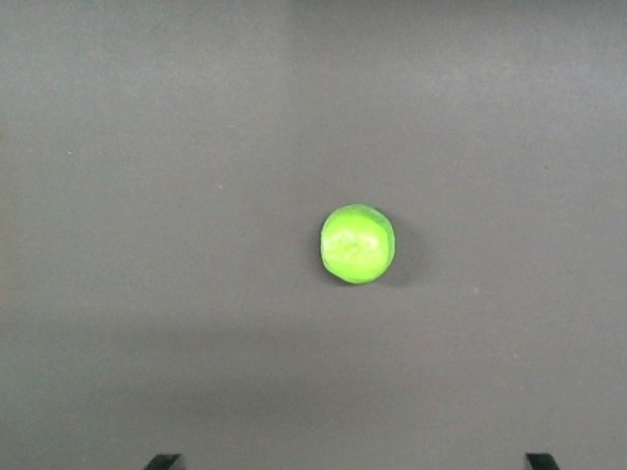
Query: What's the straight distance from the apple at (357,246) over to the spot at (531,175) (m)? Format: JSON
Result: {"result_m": 0.197}
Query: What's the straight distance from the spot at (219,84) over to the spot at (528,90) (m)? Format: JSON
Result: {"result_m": 0.313}
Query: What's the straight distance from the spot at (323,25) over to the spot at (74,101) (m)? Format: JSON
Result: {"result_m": 0.271}
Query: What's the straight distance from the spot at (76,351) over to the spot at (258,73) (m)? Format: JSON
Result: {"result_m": 0.371}
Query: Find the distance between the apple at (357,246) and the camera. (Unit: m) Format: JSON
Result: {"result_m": 0.542}
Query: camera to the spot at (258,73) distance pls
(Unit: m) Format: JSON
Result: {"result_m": 0.601}
